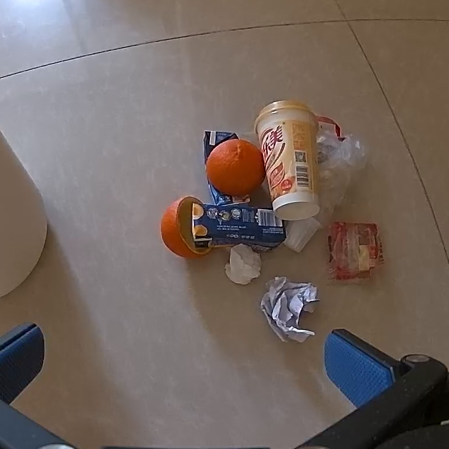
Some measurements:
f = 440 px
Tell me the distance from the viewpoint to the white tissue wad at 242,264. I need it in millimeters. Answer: About 510 mm.
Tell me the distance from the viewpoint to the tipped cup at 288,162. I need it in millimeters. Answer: About 481 mm.
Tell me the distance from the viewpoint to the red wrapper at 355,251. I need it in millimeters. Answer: About 513 mm.
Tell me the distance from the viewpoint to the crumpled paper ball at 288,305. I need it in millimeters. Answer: About 496 mm.
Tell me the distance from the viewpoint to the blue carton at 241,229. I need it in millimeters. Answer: About 499 mm.
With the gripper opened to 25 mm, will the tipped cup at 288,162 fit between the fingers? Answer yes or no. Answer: No.
